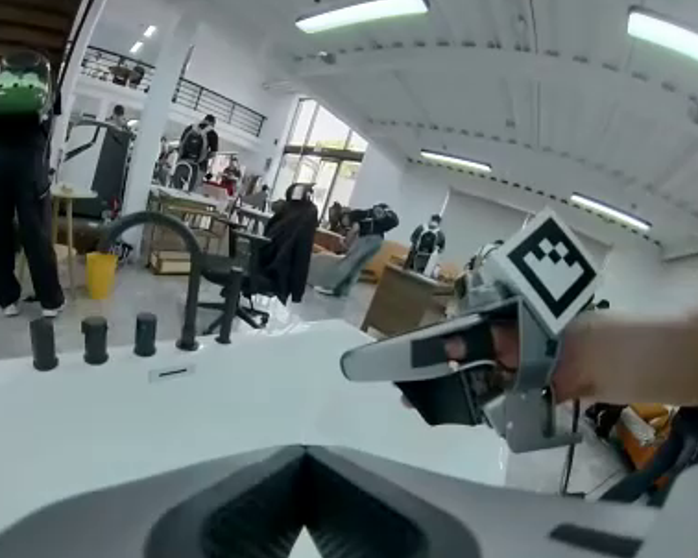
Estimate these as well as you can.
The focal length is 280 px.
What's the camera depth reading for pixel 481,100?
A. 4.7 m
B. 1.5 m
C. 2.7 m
C
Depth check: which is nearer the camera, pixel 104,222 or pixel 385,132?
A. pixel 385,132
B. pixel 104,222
B
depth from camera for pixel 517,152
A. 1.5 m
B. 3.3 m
B
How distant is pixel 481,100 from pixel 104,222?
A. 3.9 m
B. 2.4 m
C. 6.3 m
A
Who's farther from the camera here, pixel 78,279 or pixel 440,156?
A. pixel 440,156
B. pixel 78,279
A
